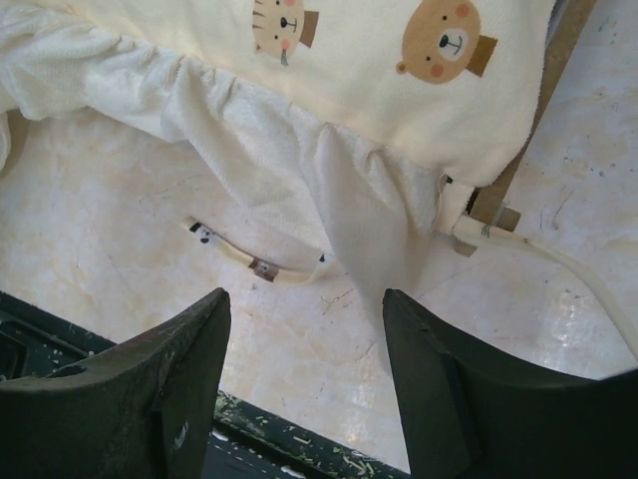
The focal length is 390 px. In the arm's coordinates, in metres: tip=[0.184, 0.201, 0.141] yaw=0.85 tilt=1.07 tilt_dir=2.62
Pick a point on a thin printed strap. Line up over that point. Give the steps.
Thin printed strap: at (250, 261)
Going straight down, the gripper lands at: (376, 300)
Error right in the picture ≈ -0.098 m
Error up in the picture ≈ 0.030 m
Picture right, in the arm's axes = (cos(yaw), sin(yaw)) = (cos(0.85), sin(0.85)) = (0.660, 0.751)
Picture up, in the arm's axes = (-sin(yaw), cos(yaw)) = (-0.751, 0.660)
Move = error right × picture right + error up × picture up = -0.098 × (0.660, 0.751) + 0.030 × (-0.751, 0.660) = (-0.087, -0.054) m
Target = tip + move = (0.184, 0.201) + (-0.087, -0.054) = (0.097, 0.147) m
Distance to move = √((-0.087)² + (-0.054)²) = 0.102 m
Already lined up (within 0.02 m)? 0.102 ≥ 0.02, so no
